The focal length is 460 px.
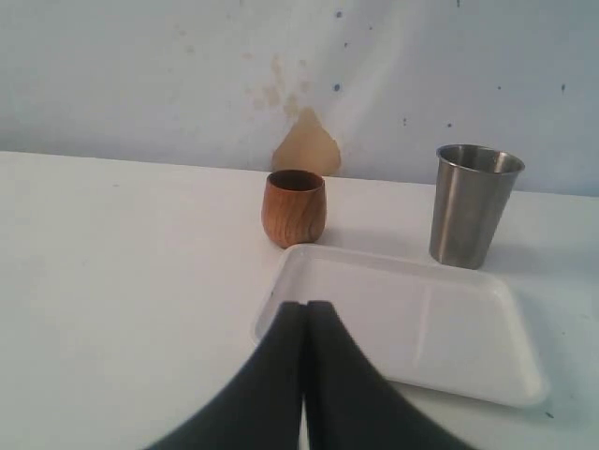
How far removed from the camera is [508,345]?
0.411 meters

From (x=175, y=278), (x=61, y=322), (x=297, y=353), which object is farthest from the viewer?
(x=175, y=278)

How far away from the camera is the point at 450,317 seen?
17.42 inches

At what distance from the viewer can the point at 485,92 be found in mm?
721

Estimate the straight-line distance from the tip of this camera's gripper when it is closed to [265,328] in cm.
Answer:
29.9

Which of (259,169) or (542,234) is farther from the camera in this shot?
(259,169)

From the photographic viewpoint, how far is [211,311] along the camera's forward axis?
1.408ft

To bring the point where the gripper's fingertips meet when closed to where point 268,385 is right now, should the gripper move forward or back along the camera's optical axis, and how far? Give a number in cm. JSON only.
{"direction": "back", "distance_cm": 4.3}

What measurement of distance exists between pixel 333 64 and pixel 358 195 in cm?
20.7

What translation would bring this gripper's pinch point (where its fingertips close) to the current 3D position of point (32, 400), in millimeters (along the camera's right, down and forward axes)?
(-191, 107, 210)

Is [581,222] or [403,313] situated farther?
[581,222]

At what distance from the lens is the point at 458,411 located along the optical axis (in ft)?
1.126

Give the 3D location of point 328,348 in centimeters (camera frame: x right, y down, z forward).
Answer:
(0.6, 2.8, 9.0)

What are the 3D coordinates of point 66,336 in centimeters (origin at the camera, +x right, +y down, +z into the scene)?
(-19.4, 11.0, 39.0)

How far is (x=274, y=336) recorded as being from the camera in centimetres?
9.5

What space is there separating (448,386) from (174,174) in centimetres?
51.2

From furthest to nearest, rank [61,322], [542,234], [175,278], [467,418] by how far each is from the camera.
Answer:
[542,234] > [175,278] > [61,322] > [467,418]

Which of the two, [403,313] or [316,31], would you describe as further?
[316,31]

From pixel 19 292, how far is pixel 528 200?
69.6 cm

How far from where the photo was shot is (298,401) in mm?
76

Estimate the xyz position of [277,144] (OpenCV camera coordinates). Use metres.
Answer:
(-0.036, -0.101, 0.781)

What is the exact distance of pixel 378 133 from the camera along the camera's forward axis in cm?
76.2

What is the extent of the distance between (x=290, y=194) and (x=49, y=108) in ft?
1.711

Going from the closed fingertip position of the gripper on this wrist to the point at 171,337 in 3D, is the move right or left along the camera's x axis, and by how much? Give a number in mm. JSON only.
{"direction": "left", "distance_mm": 110}

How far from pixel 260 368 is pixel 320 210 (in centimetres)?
43.8

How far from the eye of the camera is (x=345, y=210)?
2.145 feet

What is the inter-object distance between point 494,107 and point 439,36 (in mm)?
145
